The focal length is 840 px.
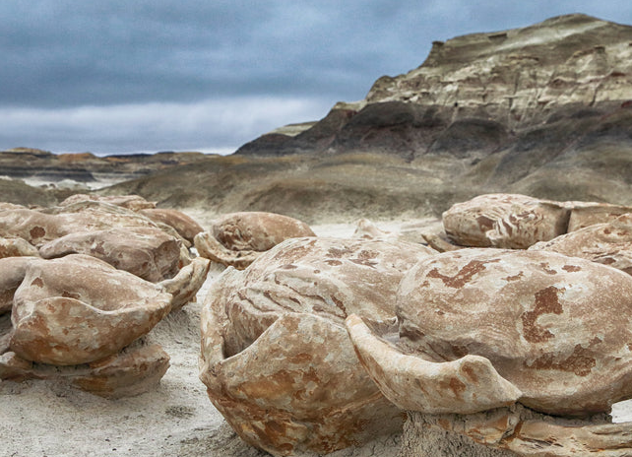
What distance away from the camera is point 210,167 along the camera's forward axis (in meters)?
38.4

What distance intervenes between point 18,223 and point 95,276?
3216mm

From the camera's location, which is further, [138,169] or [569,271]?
[138,169]

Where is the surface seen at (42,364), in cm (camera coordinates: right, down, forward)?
(-184, 93, 580)

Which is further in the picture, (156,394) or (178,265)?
(178,265)

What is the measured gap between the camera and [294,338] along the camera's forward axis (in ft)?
13.2

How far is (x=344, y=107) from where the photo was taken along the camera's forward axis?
155 feet

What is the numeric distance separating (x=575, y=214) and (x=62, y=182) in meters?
55.1

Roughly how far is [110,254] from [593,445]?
5.36 metres

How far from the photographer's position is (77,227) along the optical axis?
9017 mm

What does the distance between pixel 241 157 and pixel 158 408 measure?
1623 inches

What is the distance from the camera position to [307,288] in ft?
14.1

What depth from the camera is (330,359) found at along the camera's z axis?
4.00 meters

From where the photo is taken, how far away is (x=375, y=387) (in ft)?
13.3

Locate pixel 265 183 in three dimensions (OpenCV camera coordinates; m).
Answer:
(-1.90, -1.68, 32.15)

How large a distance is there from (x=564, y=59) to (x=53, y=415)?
37.7 metres

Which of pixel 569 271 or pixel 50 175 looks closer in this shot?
pixel 569 271

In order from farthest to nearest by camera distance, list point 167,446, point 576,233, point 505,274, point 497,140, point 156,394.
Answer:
point 497,140 > point 576,233 > point 156,394 > point 167,446 > point 505,274

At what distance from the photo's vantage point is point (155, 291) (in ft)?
20.1

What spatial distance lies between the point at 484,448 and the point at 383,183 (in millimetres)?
27949

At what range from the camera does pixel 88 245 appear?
7.51 m

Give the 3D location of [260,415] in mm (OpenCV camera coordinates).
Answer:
(-281, 942, 4243)

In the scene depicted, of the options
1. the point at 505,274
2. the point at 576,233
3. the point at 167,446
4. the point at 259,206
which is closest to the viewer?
the point at 505,274
